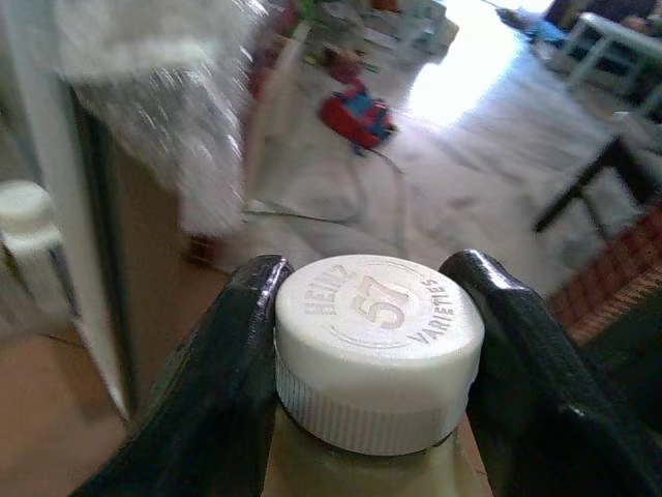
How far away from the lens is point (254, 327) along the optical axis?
68mm

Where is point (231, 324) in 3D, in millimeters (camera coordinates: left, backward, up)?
(16, -68, -13)

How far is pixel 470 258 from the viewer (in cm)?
8.9

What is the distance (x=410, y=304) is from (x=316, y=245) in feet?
3.349

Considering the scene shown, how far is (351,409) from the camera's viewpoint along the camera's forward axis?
2.55 inches

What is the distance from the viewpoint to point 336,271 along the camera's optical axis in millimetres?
87

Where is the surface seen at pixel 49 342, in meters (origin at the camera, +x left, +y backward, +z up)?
(0.529, -0.790, -0.189)

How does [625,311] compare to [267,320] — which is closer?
[267,320]

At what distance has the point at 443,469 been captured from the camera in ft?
0.238

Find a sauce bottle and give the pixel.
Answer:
(380, 353)

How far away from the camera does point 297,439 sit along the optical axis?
0.074 m

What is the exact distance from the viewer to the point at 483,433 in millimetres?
72

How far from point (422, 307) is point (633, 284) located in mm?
986

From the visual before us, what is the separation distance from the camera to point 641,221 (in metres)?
0.898

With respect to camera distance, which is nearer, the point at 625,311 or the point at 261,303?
the point at 261,303

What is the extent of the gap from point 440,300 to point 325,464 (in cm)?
3.5
